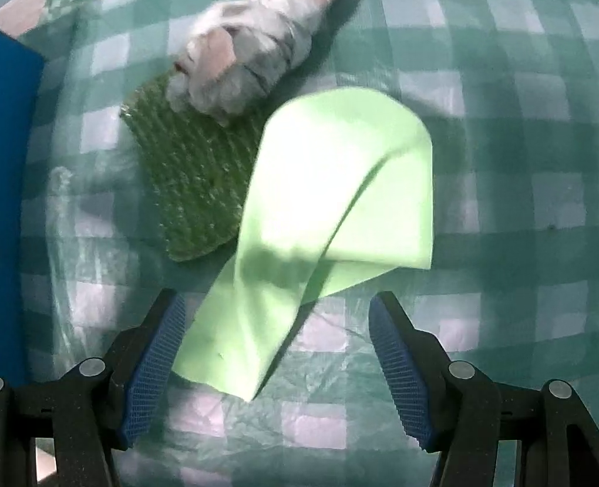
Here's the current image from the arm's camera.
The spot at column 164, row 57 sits 20 cm from the camera.
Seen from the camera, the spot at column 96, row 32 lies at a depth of 21 cm.
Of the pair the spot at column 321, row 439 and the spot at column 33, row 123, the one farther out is the spot at column 33, row 123.
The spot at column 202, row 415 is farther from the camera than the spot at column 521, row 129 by 3 cm.
